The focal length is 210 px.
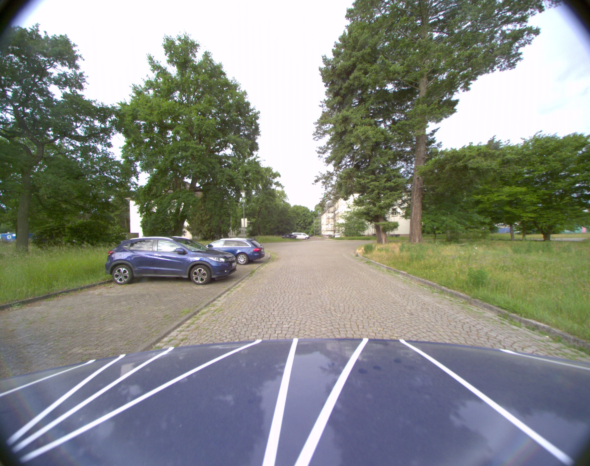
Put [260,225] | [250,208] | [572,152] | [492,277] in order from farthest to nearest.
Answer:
[260,225]
[250,208]
[572,152]
[492,277]

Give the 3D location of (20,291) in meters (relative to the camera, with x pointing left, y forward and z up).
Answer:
(7.03, 5.29, -1.43)

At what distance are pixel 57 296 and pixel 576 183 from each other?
3409 cm

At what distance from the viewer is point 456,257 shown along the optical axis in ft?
31.9

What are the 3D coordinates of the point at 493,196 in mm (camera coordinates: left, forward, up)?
(-21400, 22517, 4272)

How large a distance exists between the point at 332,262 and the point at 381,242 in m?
10.4

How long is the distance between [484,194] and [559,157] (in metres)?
7.25

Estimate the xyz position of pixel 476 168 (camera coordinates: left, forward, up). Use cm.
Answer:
(-973, 1117, 361)

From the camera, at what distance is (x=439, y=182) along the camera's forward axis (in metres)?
15.5

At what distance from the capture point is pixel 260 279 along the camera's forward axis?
821 cm

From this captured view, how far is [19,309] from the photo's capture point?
4.84 meters

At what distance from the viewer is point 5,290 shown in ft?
16.7

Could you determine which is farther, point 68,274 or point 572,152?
point 572,152

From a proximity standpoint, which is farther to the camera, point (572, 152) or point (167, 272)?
point (572, 152)

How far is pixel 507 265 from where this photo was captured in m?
7.09

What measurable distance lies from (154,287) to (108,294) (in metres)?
1.16

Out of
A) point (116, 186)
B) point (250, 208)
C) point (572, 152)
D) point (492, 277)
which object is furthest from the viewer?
point (250, 208)

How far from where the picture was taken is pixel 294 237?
46.7 metres

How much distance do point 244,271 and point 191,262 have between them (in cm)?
355

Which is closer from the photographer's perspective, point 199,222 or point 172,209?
point 172,209

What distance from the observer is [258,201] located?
59331 mm

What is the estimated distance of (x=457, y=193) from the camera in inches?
738

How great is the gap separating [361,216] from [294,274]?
13008 millimetres
